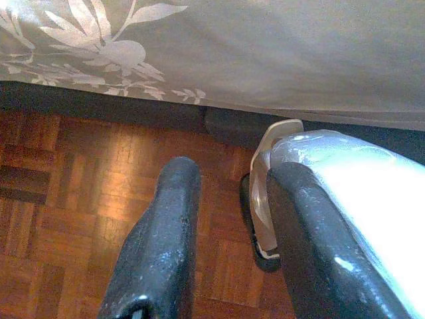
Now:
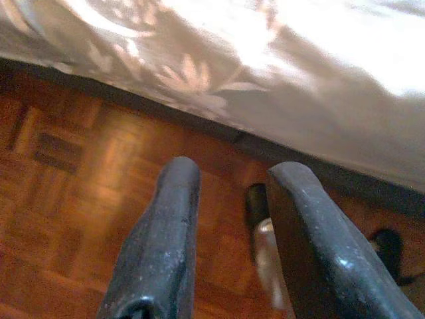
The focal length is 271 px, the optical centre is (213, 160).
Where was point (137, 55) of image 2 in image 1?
[9, 5]
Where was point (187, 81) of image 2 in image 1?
[81, 27]
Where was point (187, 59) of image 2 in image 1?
out of view
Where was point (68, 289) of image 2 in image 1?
out of view
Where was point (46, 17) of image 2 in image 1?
out of view
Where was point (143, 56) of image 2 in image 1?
[17, 3]
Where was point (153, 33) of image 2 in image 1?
out of view
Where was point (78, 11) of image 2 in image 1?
out of view
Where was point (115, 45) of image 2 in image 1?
out of view
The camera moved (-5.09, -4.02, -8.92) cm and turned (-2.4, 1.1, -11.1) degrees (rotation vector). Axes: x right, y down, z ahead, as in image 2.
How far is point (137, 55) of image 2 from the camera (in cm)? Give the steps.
In image 1: (9, 5)
Lens distortion: small
Corrected for the turn = (9, 5) rotated by (2.4, -1.1, 11.1) degrees = (31, -52)
Shift in y = -52 − 55 = -107 px
Pixels from centre = -52 − 160 = -212 px
Depth = (focal length × move down − pixels from centre × move ahead) ÷ shift = (271 × (-4.02) − (-212) × (-8.92)) ÷ (-107) = (-1089.42 − 1891.04) ÷ (-107) = -2980.46 ÷ (-107) = 27.9 cm
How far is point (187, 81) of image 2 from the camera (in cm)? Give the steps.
In image 1: (81, 27)
Lens distortion: small
Corrected for the turn = (81, 27) rotated by (2.4, -1.1, 11.1) degrees = (102, -13)
Shift in y = -13 − 81 = -94 px
Pixels from centre = -13 − 160 = -173 px
Depth = (focal length × move down − pixels from centre × move ahead) ÷ shift = (271 × (-4.02) − (-173) × (-8.92)) ÷ (-94) = (-1089.42 − 1543.16) ÷ (-94) = -2632.58 ÷ (-94) = 28.0 cm
